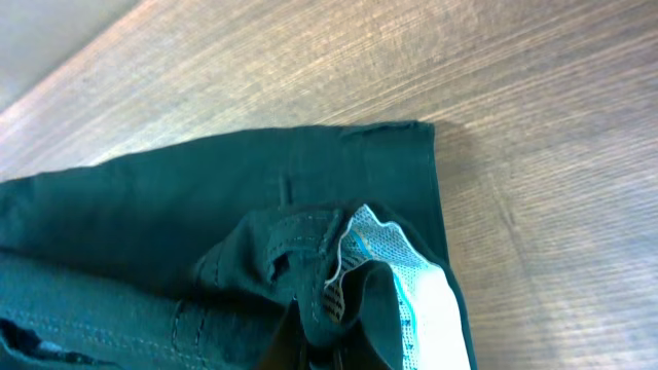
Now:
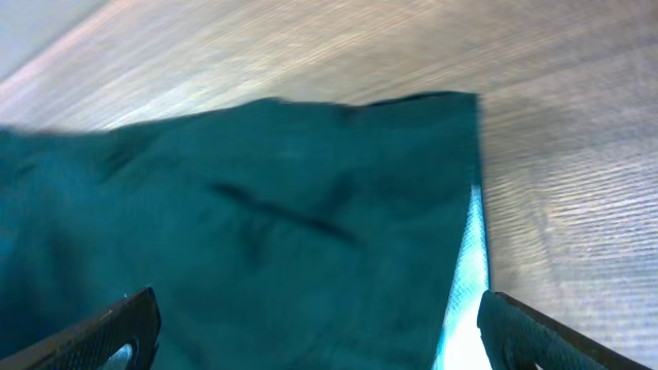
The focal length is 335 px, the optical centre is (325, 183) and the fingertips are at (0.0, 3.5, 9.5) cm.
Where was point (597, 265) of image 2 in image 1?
[563, 258]
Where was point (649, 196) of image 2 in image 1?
[600, 190]
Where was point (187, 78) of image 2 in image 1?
[170, 109]
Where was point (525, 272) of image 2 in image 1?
[500, 270]
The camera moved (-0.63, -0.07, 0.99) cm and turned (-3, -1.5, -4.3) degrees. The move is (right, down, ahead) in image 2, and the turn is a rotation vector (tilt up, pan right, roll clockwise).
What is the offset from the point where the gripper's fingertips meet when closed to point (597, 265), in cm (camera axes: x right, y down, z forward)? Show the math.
Match in image 1: (563, 258)
Lens distortion: small
Without the rotation = (563, 258) rotated by (3, 1.5, 4.3) degrees = (568, 259)
Parallax in x = 568 - 597 = -29 px
Pixels from centre = 568 - 325 = 243 px
Depth = (focal length * move right - pixels from centre * move ahead) / parallax = (335 * (-0.63) - 243 * 0.99) / (-29) = (-211.05 - 240.57) / (-29) = -451.62 / (-29) = 15.6 cm
Right of the camera: about 12.9 cm
Down from the camera: about 3.9 cm
From the fingertips = (right, down, depth) - fingertips = (12.9, 3.9, 15.6) - (0.0, 3.5, 9.5) = (12.9, 0.4, 6.1) cm
Is that point where the fingertips would close? no
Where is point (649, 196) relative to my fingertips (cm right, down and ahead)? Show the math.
Match in image 1: (600, 190)
Lens distortion: small
Without the rotation = (600, 190) rotated by (3, 1.5, 4.3) degrees = (614, 194)
Parallax in x = 614 - 649 = -35 px
Pixels from centre = 614 - 325 = 289 px
Depth = (focal length * move right - pixels from centre * move ahead) / parallax = (335 * (-0.63) - 289 * 0.99) / (-35) = (-211.05 - 286.11) / (-35) = -497.16 / (-35) = 14.2 cm
Right of the camera: about 13.9 cm
Down from the camera: about 0.6 cm
From the fingertips = (right, down, depth) - fingertips = (13.9, 0.6, 14.2) - (0.0, 3.5, 9.5) = (13.9, -2.9, 4.7) cm
Is that point where the fingertips would close? no
